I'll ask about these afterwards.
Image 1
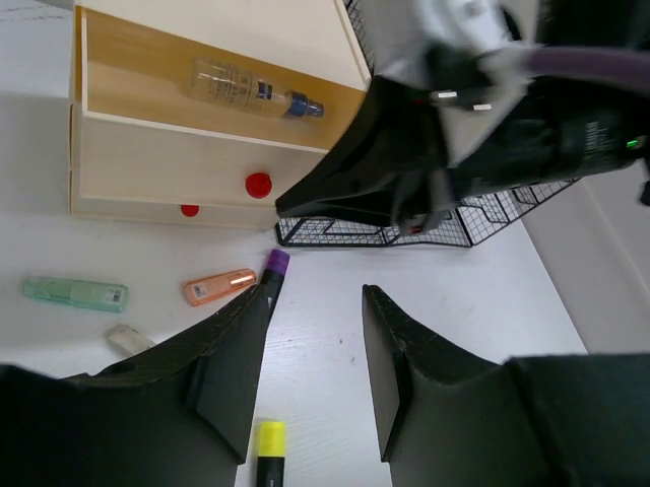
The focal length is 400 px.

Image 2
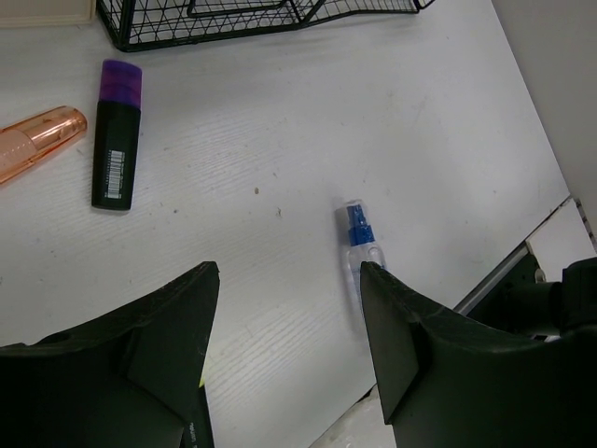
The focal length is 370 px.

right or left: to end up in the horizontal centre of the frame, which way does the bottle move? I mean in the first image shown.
right

